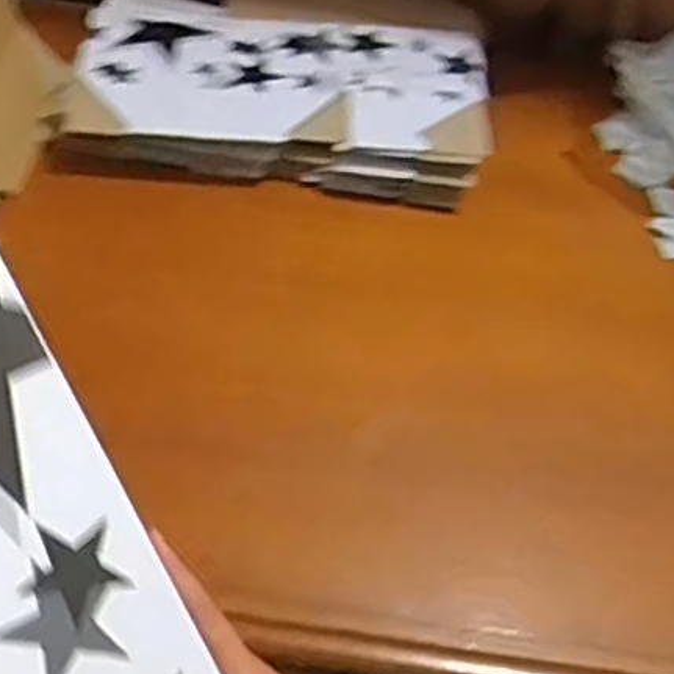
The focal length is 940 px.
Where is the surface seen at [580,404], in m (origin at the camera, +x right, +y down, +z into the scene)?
(0.211, 0.059, 0.841)

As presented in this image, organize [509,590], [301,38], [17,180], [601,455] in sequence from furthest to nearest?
[301,38] → [17,180] → [601,455] → [509,590]

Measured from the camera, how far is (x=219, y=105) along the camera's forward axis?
0.959 m

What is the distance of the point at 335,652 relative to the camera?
0.667 metres

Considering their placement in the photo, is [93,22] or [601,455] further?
[93,22]

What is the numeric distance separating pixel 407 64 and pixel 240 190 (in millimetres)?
235

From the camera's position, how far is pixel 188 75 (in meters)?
0.986

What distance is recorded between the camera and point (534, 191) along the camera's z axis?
0.980 metres

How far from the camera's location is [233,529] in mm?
745

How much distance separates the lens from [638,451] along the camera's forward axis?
2.682 feet

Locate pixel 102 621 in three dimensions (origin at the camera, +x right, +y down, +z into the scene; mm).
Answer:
(-98, 119, 383)

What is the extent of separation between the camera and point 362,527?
74.6 centimetres

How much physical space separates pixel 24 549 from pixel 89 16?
81.3 centimetres

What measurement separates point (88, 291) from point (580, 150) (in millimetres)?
566

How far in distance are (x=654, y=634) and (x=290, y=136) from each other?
0.556 metres

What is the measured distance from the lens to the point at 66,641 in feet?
1.229

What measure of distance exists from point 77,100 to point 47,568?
673 millimetres

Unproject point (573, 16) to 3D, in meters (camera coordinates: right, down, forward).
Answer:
(0.272, -0.372, 1.132)

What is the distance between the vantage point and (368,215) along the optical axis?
0.948 m

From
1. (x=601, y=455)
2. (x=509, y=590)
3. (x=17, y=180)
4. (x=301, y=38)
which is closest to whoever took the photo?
(x=509, y=590)

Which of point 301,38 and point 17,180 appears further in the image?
point 301,38

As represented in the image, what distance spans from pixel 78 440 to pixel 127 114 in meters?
0.596
